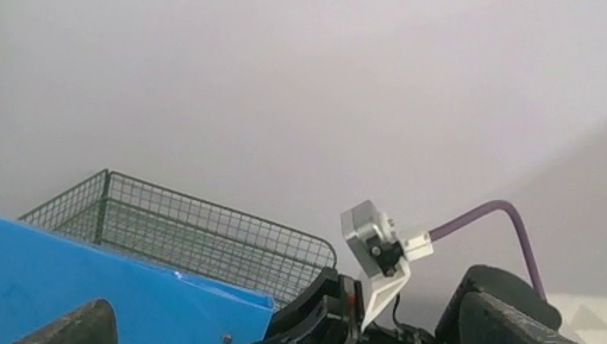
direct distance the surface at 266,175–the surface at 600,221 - 490 millimeters
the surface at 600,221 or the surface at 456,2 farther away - The surface at 600,221
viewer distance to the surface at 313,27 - 730 millimeters
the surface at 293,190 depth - 800 millimeters
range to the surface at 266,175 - 789 millimeters
